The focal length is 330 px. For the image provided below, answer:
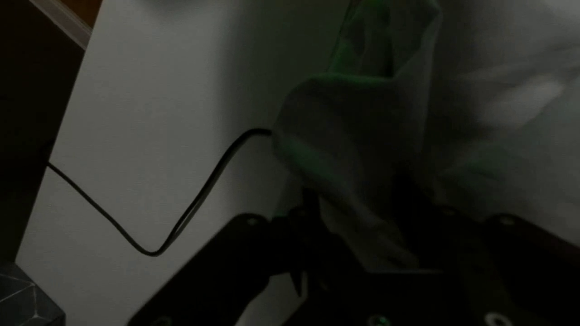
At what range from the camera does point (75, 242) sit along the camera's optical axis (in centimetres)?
35.7

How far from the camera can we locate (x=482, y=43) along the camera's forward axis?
0.577ft

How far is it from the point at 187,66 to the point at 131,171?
0.380 feet

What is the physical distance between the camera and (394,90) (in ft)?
0.483

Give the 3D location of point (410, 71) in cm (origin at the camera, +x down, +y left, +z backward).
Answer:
(-4.0, -5.2, -14.4)

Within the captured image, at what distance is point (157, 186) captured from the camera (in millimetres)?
298

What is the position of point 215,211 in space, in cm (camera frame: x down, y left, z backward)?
(4.0, 6.5, -28.2)

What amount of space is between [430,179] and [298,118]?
9.7 centimetres

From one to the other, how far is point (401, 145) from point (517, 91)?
0.078 m

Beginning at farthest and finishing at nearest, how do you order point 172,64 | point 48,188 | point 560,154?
point 48,188, point 172,64, point 560,154

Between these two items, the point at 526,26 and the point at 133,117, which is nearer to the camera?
the point at 526,26

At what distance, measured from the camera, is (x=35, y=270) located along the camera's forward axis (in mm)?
397

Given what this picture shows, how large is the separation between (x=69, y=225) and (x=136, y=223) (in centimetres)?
9.5

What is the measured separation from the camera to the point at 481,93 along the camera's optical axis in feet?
0.601

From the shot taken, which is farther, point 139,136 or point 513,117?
point 139,136

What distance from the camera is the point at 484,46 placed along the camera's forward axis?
0.578 ft

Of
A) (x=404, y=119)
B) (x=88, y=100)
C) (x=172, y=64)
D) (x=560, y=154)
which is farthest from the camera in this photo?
(x=88, y=100)

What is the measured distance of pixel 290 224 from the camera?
12.0cm

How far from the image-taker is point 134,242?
12.79 inches

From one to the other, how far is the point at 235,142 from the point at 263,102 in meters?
0.040

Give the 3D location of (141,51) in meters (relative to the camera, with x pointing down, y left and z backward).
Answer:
(-0.091, 0.122, -0.269)

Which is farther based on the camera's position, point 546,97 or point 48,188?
point 48,188

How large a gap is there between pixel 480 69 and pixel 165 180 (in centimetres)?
25.0
